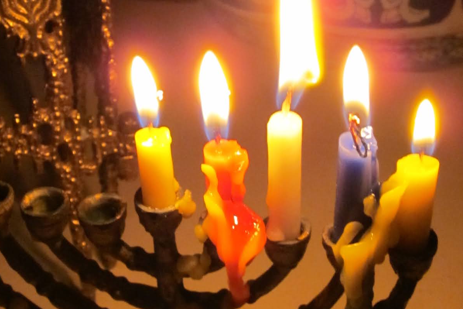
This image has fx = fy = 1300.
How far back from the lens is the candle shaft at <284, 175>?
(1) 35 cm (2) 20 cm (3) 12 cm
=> 1
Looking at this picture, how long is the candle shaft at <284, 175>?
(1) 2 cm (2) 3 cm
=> 2
